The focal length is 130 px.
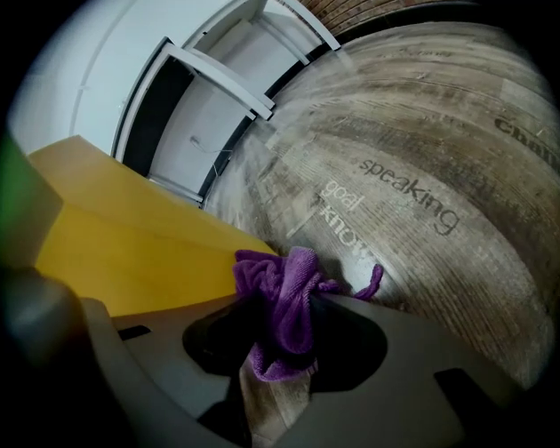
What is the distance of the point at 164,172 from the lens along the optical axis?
1.199m

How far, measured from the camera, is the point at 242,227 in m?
0.333

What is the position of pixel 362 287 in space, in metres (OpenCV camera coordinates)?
(0.073, 0.057, 0.100)

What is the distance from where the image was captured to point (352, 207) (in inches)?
5.31

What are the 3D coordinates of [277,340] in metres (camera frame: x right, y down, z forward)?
(-0.002, 0.087, 0.082)

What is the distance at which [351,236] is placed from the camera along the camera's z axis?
12.5cm

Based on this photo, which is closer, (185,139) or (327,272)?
(327,272)

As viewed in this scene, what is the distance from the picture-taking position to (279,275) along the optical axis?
0.335 feet

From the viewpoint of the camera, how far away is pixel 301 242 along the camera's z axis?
0.172m

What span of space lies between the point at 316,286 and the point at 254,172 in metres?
0.403

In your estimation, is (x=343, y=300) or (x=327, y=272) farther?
(x=327, y=272)

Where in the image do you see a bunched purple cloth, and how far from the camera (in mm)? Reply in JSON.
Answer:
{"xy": [286, 300], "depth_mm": 90}

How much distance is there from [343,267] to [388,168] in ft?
0.384

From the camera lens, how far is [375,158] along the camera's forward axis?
0.425 feet

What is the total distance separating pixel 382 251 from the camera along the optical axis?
3.87 inches

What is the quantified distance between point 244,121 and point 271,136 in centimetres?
104.7

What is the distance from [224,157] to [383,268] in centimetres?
159.1

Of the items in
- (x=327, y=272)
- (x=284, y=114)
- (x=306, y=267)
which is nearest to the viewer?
(x=306, y=267)
